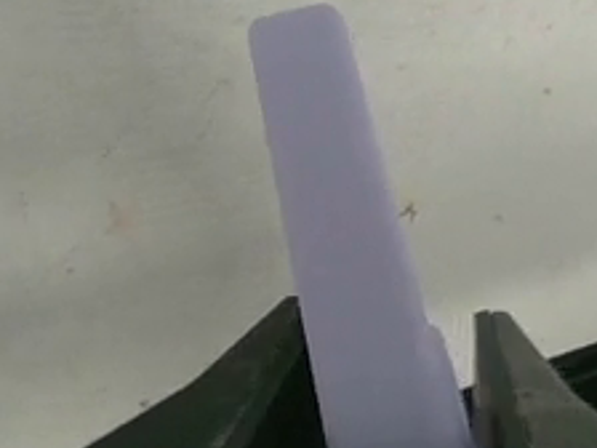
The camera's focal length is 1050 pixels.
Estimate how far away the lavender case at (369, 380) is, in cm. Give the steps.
True span ≈ 1.4 cm
Endpoints: (317, 394), (448, 360)
Apparent span = √((448 − 317)² + (394 − 360)²) = 135 px
Depth = focal length × true span ÷ apparent span = 1050 × 1.4 ÷ 135 = 10.9 cm
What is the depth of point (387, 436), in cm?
10.6
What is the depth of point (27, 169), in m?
0.249
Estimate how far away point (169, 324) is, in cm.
31.0
